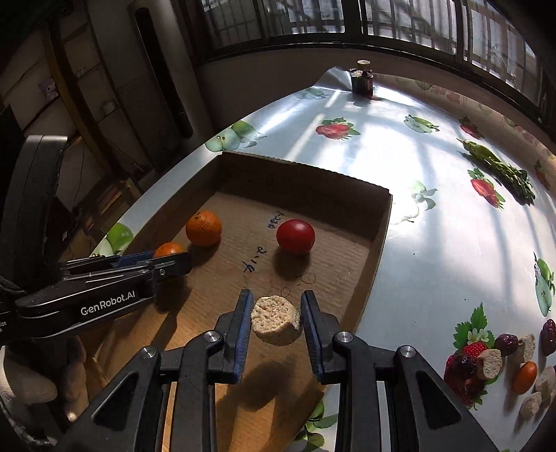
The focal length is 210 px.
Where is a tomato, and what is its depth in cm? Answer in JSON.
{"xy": [295, 236], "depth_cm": 16.7}
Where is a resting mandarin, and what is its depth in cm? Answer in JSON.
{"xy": [204, 228], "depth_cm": 18.7}
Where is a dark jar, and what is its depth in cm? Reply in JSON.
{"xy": [360, 81], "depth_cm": 38.5}
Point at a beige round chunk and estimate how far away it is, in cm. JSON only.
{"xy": [276, 324], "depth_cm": 9.7}
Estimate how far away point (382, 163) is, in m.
0.242
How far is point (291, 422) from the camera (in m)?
0.106
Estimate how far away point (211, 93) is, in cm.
149.4
